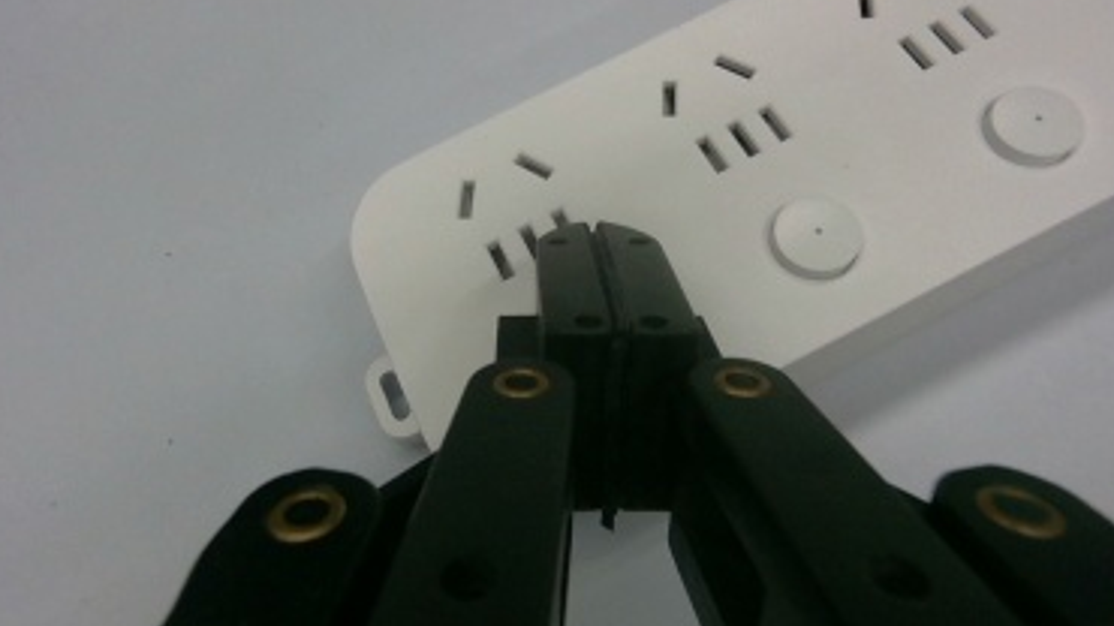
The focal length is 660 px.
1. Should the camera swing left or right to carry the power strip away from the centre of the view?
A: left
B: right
A
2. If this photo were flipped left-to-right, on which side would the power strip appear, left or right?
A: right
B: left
B
